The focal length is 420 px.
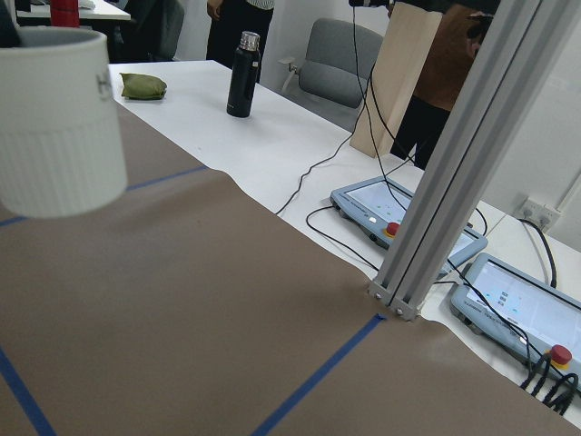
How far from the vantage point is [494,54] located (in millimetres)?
383

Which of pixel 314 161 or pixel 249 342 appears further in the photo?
pixel 314 161

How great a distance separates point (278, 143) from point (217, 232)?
0.592m

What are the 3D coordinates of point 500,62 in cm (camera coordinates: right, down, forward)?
(19.0, -14.1, 38.2)

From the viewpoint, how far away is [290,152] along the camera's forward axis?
112.2 cm

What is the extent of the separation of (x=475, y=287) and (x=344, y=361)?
405mm

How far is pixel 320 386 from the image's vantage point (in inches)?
16.99

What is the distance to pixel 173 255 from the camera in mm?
543

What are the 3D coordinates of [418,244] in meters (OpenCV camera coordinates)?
(0.148, 0.033, 0.492)

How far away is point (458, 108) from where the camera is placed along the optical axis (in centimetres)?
41.8

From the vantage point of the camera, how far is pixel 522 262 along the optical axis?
922mm

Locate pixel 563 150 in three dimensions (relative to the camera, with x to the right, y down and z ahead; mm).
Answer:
(1315, -321, 2027)

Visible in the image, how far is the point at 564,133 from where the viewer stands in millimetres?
2003

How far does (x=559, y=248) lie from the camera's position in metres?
1.016

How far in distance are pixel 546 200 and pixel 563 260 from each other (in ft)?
4.446

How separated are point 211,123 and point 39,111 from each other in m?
0.920

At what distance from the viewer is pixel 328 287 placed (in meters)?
0.558

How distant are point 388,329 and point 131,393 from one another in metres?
0.301

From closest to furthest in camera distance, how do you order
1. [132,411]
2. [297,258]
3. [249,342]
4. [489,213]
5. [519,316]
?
1. [132,411]
2. [249,342]
3. [297,258]
4. [519,316]
5. [489,213]

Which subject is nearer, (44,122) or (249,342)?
(44,122)

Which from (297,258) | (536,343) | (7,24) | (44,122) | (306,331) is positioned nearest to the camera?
(44,122)

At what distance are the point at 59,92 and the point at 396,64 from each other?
38.83 inches

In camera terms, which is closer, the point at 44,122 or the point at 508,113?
the point at 44,122
